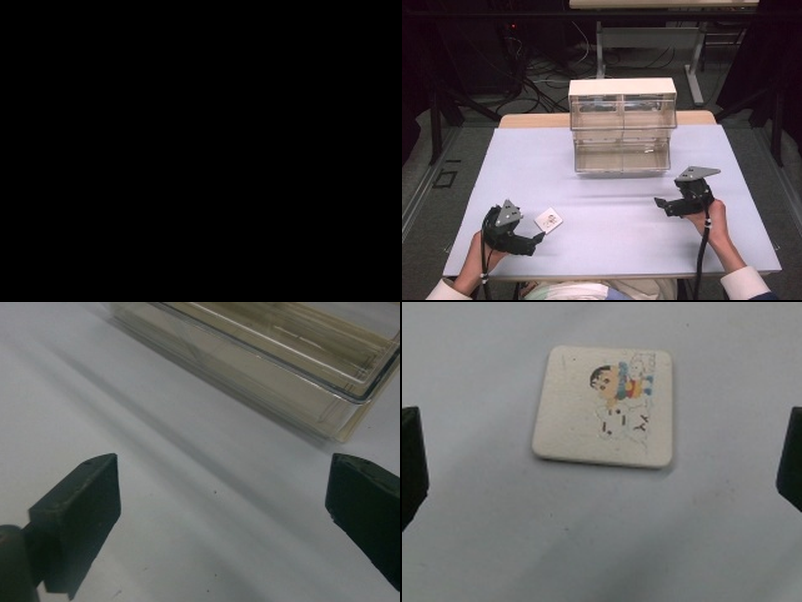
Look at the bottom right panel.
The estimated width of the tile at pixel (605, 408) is 6 centimetres.
